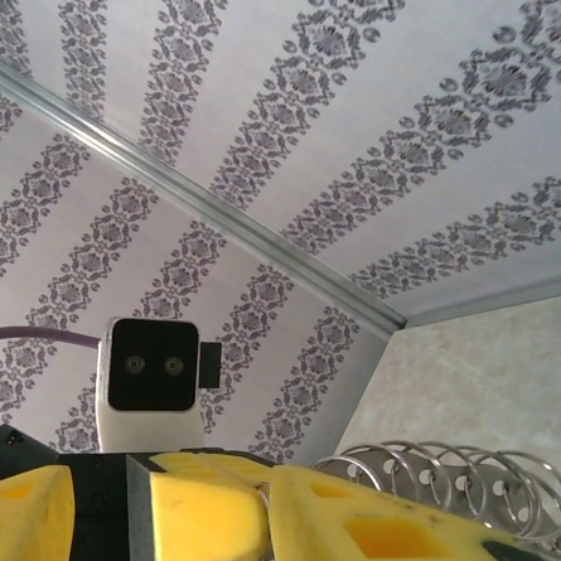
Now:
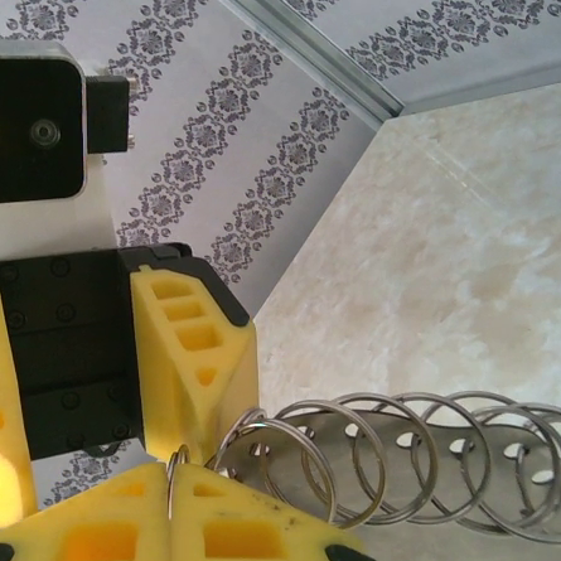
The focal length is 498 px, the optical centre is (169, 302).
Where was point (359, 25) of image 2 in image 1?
[356, 259]
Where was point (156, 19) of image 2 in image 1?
[185, 259]
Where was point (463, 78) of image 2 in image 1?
[455, 296]
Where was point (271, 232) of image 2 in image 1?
[302, 439]
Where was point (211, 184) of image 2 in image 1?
[240, 395]
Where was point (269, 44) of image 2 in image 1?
[281, 274]
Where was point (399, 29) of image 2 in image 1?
[391, 261]
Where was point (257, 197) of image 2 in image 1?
[285, 406]
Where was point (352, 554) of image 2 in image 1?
on the gripper
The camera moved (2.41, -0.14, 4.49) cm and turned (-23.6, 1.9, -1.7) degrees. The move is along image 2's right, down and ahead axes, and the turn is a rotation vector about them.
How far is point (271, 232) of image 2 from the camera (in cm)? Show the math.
Same point in image 1: (302, 439)
Lens distortion: small
With the camera's turn undone = (302, 439) rotated by (23.6, -1.9, 1.7) degrees = (280, 233)
Shift in x = 280 − 271 = 9 px, too small to triangulate
Depth ≈ 77.8 cm
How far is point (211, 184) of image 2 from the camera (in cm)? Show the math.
Same point in image 1: (240, 395)
Lens distortion: small
With the camera's turn undone = (240, 395) rotated by (23.6, -1.9, 1.7) degrees = (224, 189)
Shift in x = 224 − 211 = 13 px
Pixels from centre = 224 − 169 = 55 px
Depth = (focal length × move right − pixels from centre × move ahead) / shift = (498 × 2.41 − 55 × 4.49) / 13 = (1200.18 − 246.95) / 13 = 953.23 / 13 = 73.3 cm
